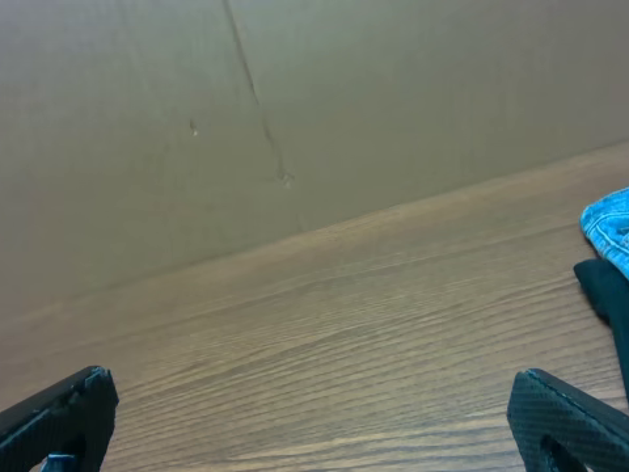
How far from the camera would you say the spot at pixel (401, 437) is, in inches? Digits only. 11.4
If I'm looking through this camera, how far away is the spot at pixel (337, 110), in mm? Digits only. 569
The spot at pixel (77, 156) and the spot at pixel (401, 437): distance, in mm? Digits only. 577
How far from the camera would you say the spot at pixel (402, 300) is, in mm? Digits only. 423
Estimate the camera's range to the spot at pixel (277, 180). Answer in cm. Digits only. 61.6
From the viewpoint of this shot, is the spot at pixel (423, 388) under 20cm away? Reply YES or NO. NO
